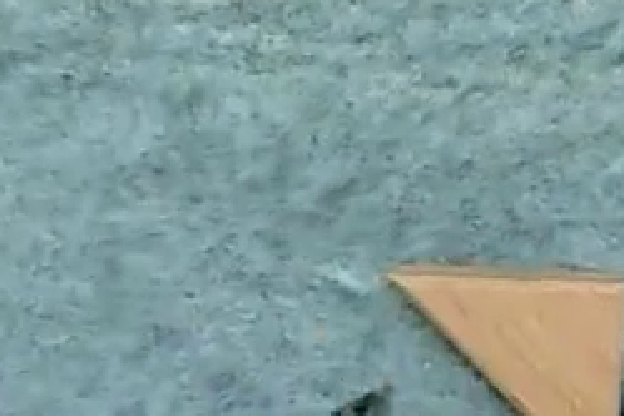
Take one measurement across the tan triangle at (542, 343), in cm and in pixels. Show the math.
True size ≈ 2.4 cm
Edge pixels: (495, 389), (614, 275)
Size in the image = sqrt((614 - 495)^2 + (389 - 275)^2) = 165 px
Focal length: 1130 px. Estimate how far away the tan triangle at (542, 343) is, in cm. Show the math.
Depth = focal length * true size / size in the image = 1130 * 2.4 / 165 = 16.4 cm
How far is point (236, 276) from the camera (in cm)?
16.7
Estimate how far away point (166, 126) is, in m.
0.164
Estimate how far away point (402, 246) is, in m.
0.167
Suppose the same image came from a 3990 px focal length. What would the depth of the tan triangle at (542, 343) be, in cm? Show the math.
Depth = focal length * true size / size in the image = 3990 * 2.4 / 165 = 58.0 cm
